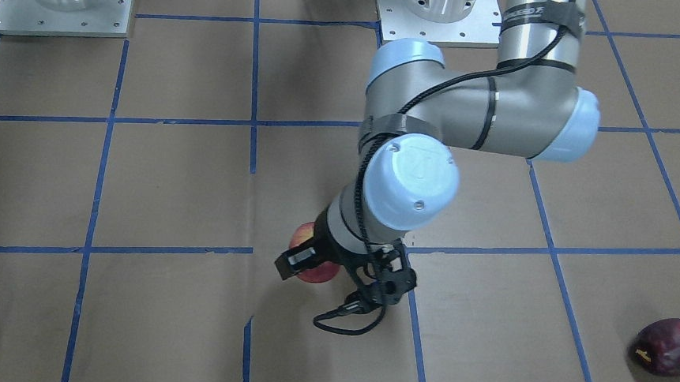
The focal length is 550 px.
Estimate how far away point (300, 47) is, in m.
1.060
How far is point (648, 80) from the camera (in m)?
1.067
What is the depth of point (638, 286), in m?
0.859
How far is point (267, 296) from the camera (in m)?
0.818
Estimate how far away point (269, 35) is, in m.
1.080
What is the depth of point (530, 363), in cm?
79.0
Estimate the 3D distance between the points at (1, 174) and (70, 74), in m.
0.221
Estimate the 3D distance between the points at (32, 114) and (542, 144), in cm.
81.9
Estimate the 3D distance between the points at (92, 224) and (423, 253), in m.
0.523
